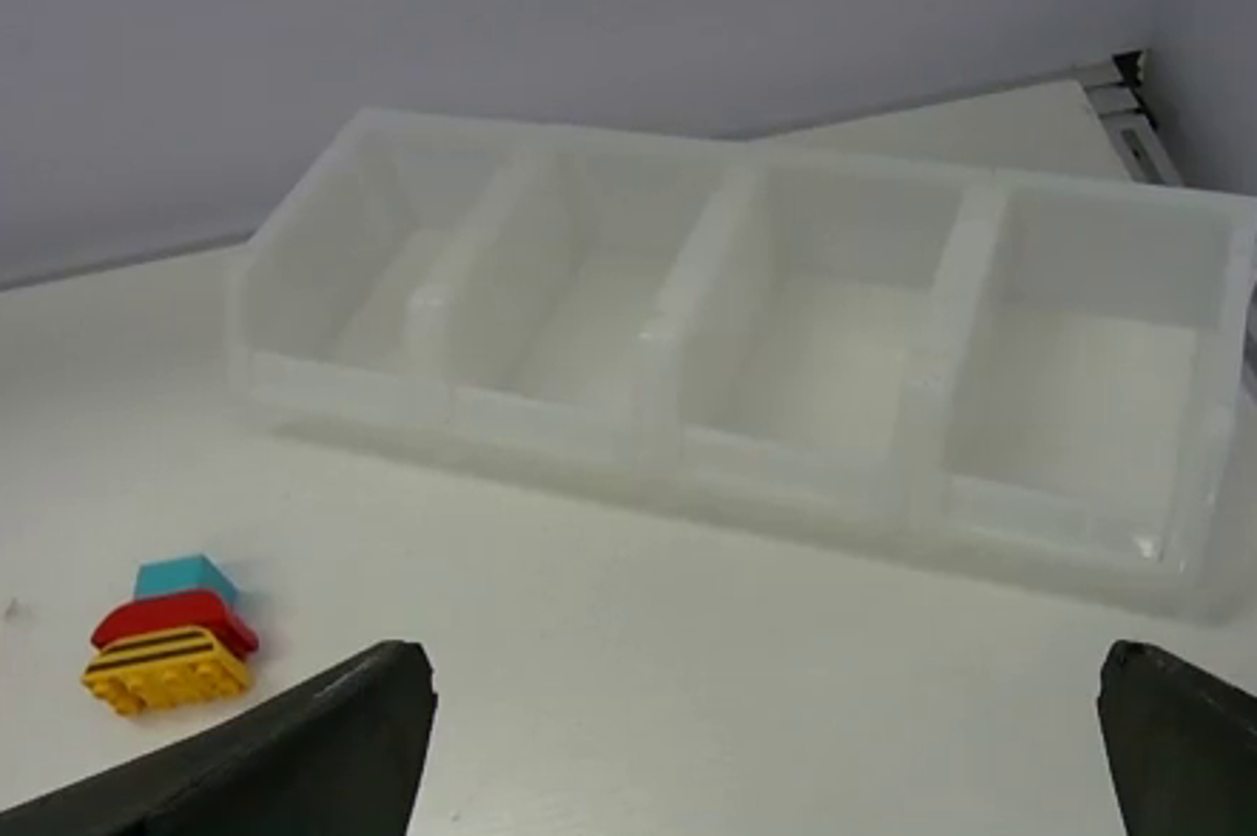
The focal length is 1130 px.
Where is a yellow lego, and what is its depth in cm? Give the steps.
Position in the image: (163, 669)
Endpoints: (84, 684), (232, 656)
Span in the image = √((232 - 84)² + (684 - 656)²) = 151 px
Physical span ≈ 6.6 cm
Depth = focal length · physical span / span in the image = 1130 · 6.6 / 151 = 49.4 cm
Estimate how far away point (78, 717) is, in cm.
50.7
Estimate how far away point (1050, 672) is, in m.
0.460
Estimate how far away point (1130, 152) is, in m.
0.673
